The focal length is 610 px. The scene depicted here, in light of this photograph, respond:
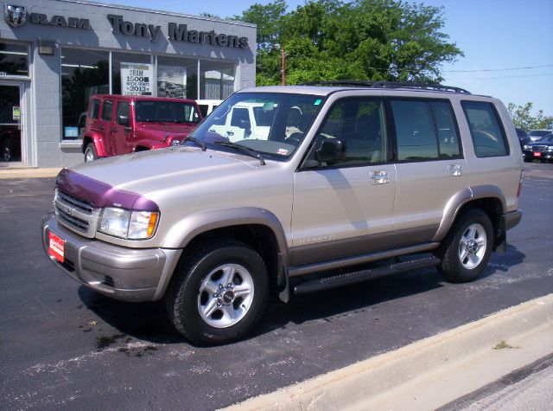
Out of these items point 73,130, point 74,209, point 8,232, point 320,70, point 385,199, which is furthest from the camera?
point 320,70

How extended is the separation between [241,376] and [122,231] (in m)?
1.27

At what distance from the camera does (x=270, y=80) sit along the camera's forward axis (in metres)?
35.9

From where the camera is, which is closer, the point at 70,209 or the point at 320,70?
the point at 70,209

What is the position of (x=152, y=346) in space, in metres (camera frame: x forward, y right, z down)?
(4.57, -0.93, 1.05)

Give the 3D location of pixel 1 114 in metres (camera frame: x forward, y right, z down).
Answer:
(16.59, -7.49, -2.47)

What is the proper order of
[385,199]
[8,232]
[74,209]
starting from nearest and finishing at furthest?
[74,209] → [385,199] → [8,232]

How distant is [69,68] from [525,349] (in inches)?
612

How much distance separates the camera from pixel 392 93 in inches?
227

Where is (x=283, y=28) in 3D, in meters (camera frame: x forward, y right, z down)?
(44.31, 0.53, -12.81)

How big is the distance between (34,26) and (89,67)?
75.2 inches

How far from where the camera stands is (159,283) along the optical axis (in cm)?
416

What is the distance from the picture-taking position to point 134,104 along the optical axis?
12758 millimetres

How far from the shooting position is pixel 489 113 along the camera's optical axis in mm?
6793

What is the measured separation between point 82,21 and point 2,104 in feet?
10.4

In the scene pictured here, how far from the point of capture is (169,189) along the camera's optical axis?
13.8 feet

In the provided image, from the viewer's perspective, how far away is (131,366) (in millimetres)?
4191

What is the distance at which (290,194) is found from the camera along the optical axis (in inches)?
187

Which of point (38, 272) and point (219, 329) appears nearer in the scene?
point (219, 329)

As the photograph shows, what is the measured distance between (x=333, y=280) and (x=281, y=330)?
59cm

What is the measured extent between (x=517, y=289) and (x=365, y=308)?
6.21ft

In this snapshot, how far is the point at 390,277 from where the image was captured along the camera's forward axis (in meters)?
6.89

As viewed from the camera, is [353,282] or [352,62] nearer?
[353,282]
